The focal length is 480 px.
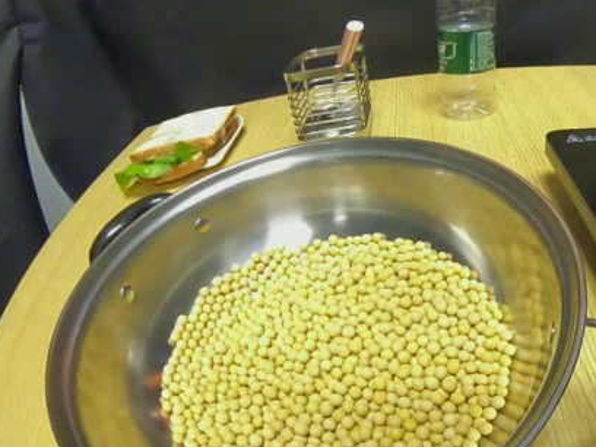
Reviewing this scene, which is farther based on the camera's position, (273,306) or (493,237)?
(273,306)

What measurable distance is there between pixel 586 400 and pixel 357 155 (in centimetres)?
22.5

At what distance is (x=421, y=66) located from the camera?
721 mm

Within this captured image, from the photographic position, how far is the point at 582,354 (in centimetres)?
20.5

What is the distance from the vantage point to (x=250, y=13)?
722mm

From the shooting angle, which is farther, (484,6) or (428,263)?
(484,6)

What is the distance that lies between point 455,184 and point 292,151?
12.0 centimetres

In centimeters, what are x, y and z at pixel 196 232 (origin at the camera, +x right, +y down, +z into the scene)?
(-7.4, 0.6, 33.1)

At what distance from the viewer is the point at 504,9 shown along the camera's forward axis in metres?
0.624

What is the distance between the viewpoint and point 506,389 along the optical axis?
187mm

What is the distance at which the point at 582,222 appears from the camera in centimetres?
28.4

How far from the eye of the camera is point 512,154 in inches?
15.89

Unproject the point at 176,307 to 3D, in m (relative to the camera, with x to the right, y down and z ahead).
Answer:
(-0.088, 0.058, 0.310)

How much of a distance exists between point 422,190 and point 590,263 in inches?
4.87

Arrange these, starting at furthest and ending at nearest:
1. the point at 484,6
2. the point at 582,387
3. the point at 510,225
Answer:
the point at 484,6, the point at 510,225, the point at 582,387

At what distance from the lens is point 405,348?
23.0cm

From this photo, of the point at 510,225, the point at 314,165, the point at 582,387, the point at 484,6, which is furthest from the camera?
the point at 484,6

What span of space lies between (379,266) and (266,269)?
0.078 metres

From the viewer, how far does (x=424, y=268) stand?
0.896ft

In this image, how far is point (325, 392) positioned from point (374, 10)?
2.161ft

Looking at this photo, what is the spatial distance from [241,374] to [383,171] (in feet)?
0.555

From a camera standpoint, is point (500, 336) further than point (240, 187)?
No

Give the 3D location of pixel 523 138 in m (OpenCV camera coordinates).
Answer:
(0.221, -0.103, 0.426)
